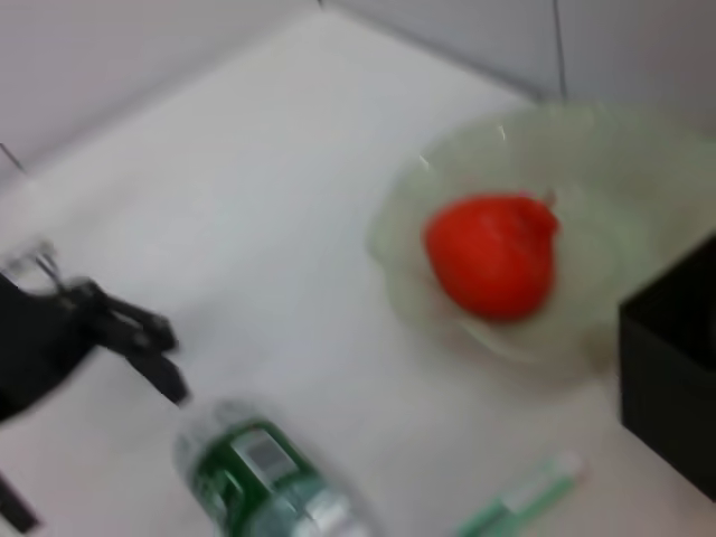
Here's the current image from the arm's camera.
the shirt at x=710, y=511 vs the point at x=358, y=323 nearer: No shirt in view.
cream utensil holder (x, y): Cream utensil holder not found.
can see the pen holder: Y.
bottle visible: Y.
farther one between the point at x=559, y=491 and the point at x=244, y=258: The point at x=244, y=258.
